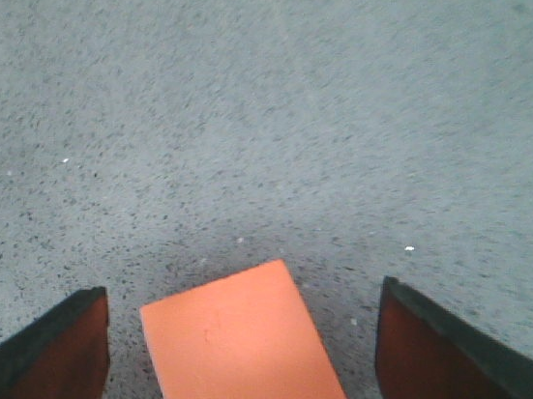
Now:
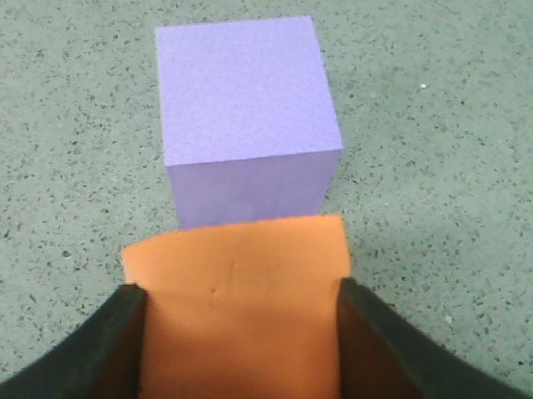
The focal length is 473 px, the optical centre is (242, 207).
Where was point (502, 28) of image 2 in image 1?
[150, 100]
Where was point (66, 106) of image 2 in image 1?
out of view
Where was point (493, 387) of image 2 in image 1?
on the gripper
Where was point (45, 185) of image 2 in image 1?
out of view
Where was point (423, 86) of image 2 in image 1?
[63, 160]
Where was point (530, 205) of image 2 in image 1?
[139, 268]
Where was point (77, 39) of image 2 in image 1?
out of view
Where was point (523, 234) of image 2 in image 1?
[127, 297]
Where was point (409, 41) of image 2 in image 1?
[59, 116]
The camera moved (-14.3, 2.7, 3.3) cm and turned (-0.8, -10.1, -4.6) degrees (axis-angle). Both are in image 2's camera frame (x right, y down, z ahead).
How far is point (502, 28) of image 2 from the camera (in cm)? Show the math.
Match in image 1: (150, 100)
Lens distortion: small
Without the rotation = (150, 100) rotated by (0.8, 10.1, 4.6) degrees = (243, 91)
Shift in x = 243 - 502 = -259 px
Pixels from centre = 243 - 242 = 1 px
Depth = (focal length * move right - pixels from centre * move ahead) / shift = (473 * (-14.3) - 1 * 3.3) / (-259) = (-6763.9 - 3.3) / (-259) = -6767.2 / (-259) = 26.1 cm
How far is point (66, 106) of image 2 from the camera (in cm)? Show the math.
Match in image 1: out of view, so can't triangulate
Estimated depth: about 23.8 cm
